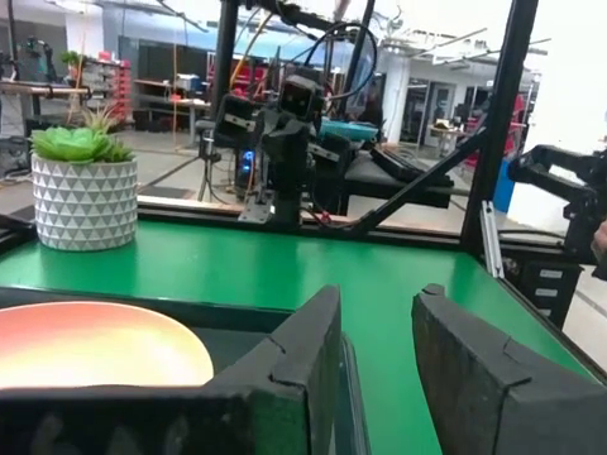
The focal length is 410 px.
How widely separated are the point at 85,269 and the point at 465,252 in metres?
0.653

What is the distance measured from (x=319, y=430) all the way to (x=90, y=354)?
1.221ft

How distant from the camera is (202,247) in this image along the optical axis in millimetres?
673

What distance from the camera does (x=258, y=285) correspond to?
56.5 centimetres

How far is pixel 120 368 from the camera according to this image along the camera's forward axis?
1.204 ft

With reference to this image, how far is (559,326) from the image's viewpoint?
82.9cm

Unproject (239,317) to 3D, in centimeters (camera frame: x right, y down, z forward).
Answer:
(-6.8, 9.8, 44.9)

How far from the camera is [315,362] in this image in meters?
0.067

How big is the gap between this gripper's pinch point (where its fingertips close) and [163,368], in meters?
0.304

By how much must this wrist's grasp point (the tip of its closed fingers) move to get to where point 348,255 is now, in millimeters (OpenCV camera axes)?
(58, 29, 592)

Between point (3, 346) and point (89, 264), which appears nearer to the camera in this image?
point (3, 346)

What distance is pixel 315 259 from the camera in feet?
2.205

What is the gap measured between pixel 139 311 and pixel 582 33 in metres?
4.882

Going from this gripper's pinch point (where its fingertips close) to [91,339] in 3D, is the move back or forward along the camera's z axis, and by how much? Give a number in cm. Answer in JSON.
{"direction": "forward", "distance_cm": 28.2}

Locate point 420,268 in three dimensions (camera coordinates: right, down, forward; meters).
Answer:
(0.201, 0.070, 0.685)

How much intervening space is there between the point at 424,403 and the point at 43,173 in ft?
1.837

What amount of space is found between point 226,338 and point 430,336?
1.221 feet

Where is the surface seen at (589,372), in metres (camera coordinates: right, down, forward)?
(0.319, 0.162, 0.424)

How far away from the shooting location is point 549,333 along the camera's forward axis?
50.3 cm

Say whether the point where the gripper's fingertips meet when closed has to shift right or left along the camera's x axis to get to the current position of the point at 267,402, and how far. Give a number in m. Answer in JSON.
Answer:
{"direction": "left", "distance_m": 0.024}

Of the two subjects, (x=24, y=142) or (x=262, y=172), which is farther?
(x=24, y=142)

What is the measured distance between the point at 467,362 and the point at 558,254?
0.884 metres

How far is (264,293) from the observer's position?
1.764 feet

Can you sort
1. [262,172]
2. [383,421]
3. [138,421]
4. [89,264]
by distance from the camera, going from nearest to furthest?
[138,421] < [383,421] < [89,264] < [262,172]

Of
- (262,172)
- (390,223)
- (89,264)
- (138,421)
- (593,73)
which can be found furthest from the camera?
(593,73)

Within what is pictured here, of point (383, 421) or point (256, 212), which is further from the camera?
point (256, 212)

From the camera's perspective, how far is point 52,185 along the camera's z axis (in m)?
0.582
